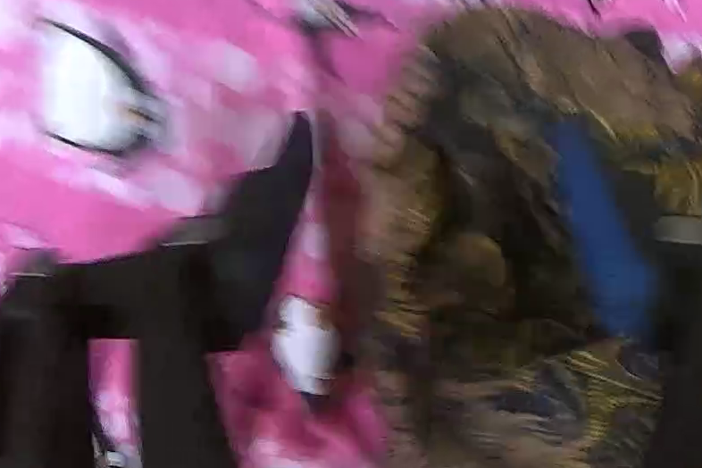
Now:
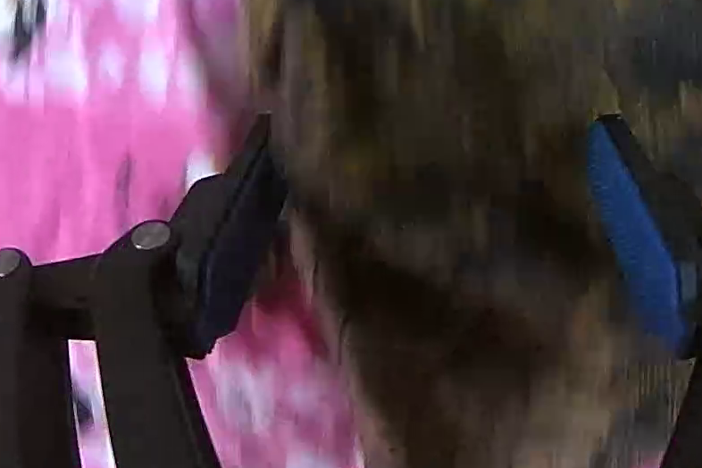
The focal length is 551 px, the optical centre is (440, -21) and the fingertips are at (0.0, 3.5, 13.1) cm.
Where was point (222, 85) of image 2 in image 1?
[337, 255]
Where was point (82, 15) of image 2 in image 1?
[198, 154]
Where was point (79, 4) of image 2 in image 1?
[197, 139]
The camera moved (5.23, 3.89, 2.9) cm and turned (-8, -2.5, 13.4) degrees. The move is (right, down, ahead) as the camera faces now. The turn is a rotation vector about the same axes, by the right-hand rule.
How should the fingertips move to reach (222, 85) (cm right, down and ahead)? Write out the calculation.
Match in image 1: (337, 255)
Lens distortion: large, but it mostly cancels out here
Without the rotation = (337, 255) rotated by (8, 2.5, -13.4) degrees = (421, 176)
Disparity in x = 421 - 222 = 199 px
Pixels from centre = 421 - 440 = -19 px
Depth = (focal length · move right - pixels from centre · move ahead) / disparity = (551 · 5.23 - (-19) · 2.9) / 199 = (2881.73 - (-55.1)) / 199 = 2936.83 / 199 = 14.8 cm
Right of the camera ≈ -6.3 cm
Down from the camera ≈ 3.1 cm
Offset = (right, down, depth) - fingertips = (-6.3, 3.1, 14.8) - (0.0, 3.5, 13.1) = (-6.3, -0.4, 1.7) cm
Between the fingers? no
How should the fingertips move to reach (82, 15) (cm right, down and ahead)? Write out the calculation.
Match in image 1: (198, 154)
Lens distortion: too large to triangulate
Depth ≈ 14.3 cm
Right of the camera ≈ -11.0 cm
Down from the camera ≈ 1.1 cm
Offset = (right, down, depth) - fingertips = (-11.0, 1.1, 14.3) - (0.0, 3.5, 13.1) = (-11.0, -2.4, 1.2) cm
Between the fingers? no
